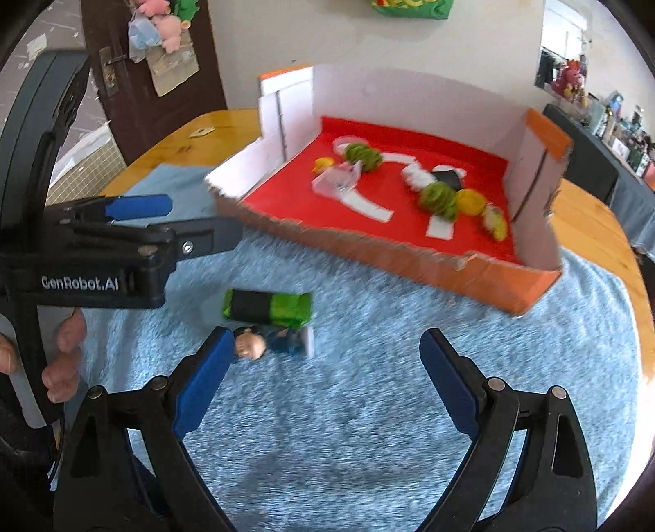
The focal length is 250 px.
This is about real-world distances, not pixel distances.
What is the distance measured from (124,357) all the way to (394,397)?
20.1 centimetres

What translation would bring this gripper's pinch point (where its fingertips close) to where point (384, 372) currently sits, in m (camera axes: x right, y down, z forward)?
(0.034, 0.029, 0.008)

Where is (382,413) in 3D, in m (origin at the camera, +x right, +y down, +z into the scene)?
(0.032, 0.086, 0.122)

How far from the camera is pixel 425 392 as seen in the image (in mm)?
126

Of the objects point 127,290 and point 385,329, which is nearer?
point 127,290

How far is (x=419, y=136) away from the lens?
0.274 m

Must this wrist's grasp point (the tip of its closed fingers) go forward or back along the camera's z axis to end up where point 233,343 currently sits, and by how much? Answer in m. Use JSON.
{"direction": "back", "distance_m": 0.024}

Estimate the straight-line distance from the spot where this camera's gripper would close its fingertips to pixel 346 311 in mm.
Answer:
38

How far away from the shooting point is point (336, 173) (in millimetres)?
235

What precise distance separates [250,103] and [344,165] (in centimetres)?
149.5

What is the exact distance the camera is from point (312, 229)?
0.149 meters

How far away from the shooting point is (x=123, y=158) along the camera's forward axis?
2.660 ft

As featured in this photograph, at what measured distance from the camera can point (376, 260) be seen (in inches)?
6.90

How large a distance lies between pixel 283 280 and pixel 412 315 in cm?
9.5

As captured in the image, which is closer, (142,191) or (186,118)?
(142,191)

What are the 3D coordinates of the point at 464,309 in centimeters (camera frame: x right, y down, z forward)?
(9.8, 3.4, 15.6)

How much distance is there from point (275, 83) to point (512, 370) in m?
0.326

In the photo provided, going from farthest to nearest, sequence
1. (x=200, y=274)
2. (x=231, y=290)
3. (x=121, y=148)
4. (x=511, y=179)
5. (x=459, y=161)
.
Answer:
(x=121, y=148)
(x=459, y=161)
(x=511, y=179)
(x=200, y=274)
(x=231, y=290)

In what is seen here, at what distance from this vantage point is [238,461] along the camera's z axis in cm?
10.6

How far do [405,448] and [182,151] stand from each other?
0.502 meters

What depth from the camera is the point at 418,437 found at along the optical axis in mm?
110

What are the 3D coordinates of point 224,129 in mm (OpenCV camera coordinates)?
(-193, -253, 408)

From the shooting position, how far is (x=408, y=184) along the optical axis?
245 mm

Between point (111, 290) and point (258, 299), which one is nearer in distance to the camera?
point (111, 290)

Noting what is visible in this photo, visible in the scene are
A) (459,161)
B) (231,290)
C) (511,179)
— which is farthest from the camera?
(459,161)

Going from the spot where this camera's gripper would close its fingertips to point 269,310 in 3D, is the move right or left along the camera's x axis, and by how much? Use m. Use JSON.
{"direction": "left", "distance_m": 0.037}

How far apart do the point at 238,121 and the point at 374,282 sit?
44.0 centimetres
